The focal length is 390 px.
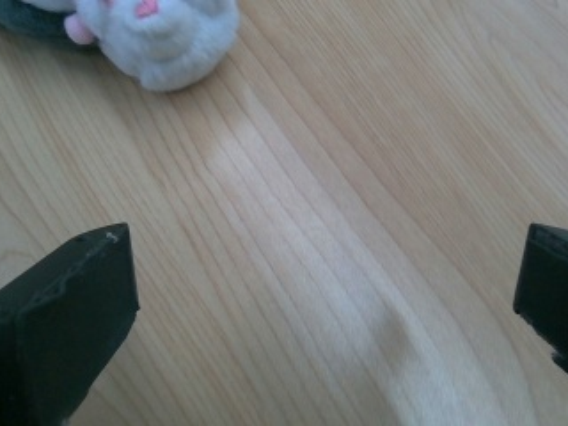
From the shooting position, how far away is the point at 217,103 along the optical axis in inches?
6.56

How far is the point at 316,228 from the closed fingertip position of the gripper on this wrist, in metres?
0.035

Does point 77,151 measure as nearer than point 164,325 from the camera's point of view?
No

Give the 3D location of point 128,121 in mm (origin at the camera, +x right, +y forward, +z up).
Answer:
(-64, 161, 38)

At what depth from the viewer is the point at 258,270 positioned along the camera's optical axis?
0.457ft

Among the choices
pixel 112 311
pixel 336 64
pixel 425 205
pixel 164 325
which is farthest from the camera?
pixel 336 64

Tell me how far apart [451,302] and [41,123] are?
0.175 meters

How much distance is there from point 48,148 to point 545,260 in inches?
6.65

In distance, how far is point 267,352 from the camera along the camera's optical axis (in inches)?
5.07

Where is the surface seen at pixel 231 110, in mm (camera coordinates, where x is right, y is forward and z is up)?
(-22, 166, 44)

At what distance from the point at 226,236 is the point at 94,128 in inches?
2.85

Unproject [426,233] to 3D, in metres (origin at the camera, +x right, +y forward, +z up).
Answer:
(0.055, 0.148, -0.008)

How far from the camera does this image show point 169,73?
0.148 m

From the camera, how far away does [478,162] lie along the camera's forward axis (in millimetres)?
162

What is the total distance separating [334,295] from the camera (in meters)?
0.137

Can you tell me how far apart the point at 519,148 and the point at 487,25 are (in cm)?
7.4

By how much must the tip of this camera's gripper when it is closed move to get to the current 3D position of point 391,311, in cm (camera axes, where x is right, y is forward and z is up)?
(2.7, 2.4, -2.8)

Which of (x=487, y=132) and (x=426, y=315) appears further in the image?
(x=487, y=132)

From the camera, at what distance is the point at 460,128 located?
0.169 meters

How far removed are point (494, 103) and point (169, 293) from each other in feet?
0.534

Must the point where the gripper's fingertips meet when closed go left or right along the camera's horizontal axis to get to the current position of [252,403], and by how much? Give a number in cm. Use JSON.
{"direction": "left", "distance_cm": 2.1}

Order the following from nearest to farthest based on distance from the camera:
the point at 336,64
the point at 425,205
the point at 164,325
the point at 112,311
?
the point at 112,311, the point at 164,325, the point at 425,205, the point at 336,64

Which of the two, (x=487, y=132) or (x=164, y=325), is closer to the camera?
(x=164, y=325)

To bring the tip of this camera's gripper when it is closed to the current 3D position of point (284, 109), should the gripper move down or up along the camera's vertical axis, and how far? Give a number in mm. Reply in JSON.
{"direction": "up", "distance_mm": 51}

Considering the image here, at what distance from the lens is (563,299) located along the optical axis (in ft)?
0.236

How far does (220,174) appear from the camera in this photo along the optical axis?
15.3cm

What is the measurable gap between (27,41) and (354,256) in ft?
0.565
